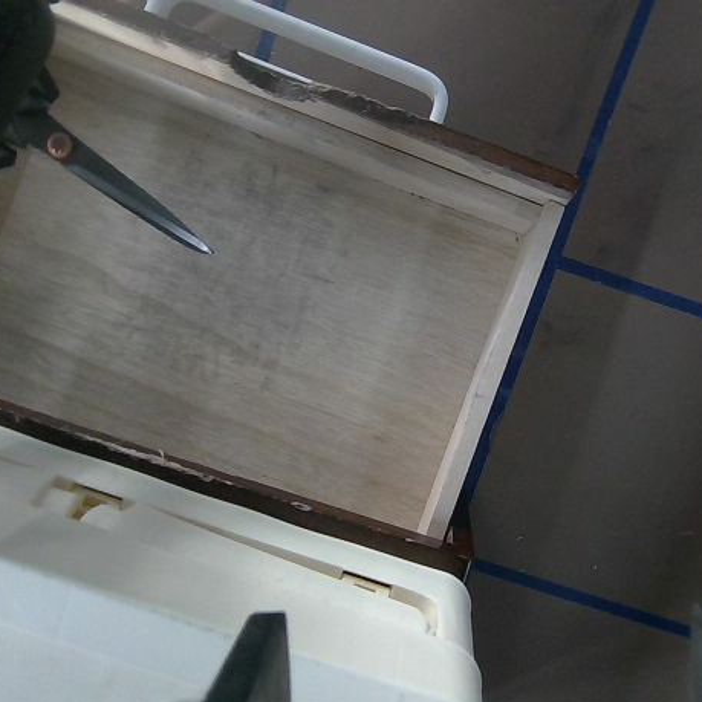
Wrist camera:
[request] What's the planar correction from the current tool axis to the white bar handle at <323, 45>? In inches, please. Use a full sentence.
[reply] Aligning the claw with the white bar handle at <323, 45> in the tool frame takes 2.8 inches left and 8.0 inches up.
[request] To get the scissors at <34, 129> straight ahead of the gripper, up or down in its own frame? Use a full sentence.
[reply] To aim directly at the scissors at <34, 129>, the end effector must shift, in its own frame, up.
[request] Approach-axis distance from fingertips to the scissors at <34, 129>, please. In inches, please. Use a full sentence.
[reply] In the pointing direction, the distance still to close between the jaws and the scissors at <34, 129> is 5.9 inches.
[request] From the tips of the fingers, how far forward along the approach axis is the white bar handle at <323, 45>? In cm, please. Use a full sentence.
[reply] Moving straight along its axis, the tool tip reaches the level of the white bar handle at <323, 45> after 22.9 centimetres.
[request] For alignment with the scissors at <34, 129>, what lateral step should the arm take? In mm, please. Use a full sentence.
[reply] To be in line with the scissors at <34, 129>, the fingertips should slide 181 millimetres left.
